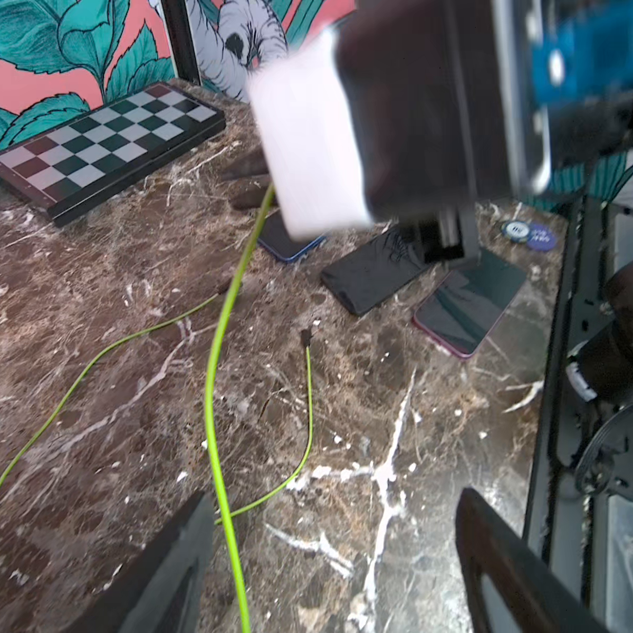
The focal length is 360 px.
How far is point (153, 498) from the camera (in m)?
0.28
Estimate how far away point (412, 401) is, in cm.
33.3
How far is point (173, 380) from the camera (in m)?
0.33
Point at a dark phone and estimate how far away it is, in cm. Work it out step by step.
Location: (458, 315)
Edge pixels: (443, 280), (498, 319)
Size in the image = √((498 − 443)² + (319 − 280)²) = 67 px
Physical size ≈ 7.2 cm
Depth = focal length × physical size / size in the image = 360 × 7.2 / 67 = 38.7 cm
